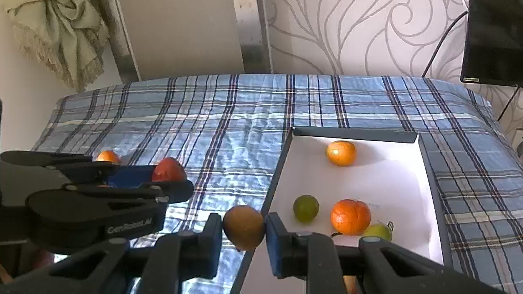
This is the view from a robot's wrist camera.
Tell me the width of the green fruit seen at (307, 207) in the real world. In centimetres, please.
2.6 cm
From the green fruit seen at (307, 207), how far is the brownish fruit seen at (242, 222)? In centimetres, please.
19.1 cm
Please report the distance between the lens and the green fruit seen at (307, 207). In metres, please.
0.306 m
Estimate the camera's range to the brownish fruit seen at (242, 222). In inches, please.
5.1 in
